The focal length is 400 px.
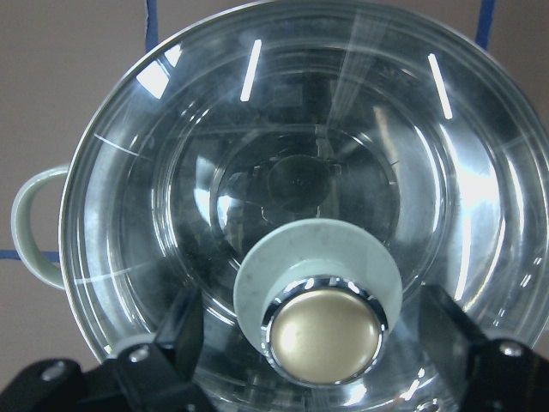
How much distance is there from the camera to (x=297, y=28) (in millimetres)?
186

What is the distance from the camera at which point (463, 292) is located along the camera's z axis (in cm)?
22.9

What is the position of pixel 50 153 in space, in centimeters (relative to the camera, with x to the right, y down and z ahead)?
(-18.4, -4.1, 31.8)

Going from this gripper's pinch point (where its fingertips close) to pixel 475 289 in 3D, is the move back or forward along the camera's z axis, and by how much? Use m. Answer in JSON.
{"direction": "forward", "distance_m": 0.062}

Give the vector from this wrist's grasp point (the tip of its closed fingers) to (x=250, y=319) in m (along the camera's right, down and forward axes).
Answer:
(-0.024, 0.008, 0.002)

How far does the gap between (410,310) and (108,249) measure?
0.184 metres

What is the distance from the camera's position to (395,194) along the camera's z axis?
0.938 ft

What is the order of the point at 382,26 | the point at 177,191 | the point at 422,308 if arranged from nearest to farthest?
the point at 422,308, the point at 382,26, the point at 177,191

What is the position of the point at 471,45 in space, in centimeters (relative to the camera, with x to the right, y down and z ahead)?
(8.3, -6.9, 17.4)

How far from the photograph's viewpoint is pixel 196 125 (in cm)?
23.9

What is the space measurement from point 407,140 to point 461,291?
0.098 m

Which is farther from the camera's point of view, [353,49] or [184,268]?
[184,268]

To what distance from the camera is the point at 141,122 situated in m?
0.191

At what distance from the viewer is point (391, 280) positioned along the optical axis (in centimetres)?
15.7

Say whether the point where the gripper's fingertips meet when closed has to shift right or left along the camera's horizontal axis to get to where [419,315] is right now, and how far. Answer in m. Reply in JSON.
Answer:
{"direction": "right", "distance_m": 0.039}

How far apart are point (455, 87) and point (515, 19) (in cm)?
14.3

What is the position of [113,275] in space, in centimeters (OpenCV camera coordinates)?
(-8.9, 3.7, 21.2)

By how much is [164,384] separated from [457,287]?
19.5 centimetres

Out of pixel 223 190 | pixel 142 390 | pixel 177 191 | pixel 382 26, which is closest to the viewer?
pixel 142 390

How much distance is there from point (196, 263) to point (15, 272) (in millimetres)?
184

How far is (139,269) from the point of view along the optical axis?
0.229m

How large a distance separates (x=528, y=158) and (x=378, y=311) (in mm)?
112

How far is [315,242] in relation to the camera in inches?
5.91

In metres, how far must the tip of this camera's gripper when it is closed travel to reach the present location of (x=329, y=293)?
0.029

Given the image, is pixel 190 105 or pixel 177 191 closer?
pixel 190 105

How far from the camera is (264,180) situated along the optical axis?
0.956ft

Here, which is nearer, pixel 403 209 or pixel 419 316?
pixel 419 316
